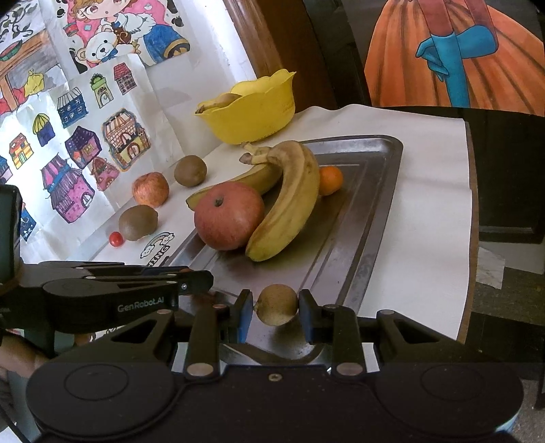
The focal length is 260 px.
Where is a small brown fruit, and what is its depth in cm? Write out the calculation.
Pixel: (277, 305)
Opposite edges: (268, 325), (286, 285)
Size in the image = sqrt((286 - 268)^2 + (325 - 285)^2) = 44 px
True size: about 2.4 cm
Distance = focal length * true size / size in the image = 260 * 2.4 / 44 = 14.2 cm
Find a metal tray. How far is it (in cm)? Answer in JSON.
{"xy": [332, 256], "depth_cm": 20.7}
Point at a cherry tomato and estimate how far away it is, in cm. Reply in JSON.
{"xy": [116, 239], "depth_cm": 35.9}
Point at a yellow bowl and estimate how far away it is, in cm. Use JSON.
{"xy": [265, 106], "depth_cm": 39.3}
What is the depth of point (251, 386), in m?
0.050
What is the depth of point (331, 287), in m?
0.185
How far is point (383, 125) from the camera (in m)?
0.358
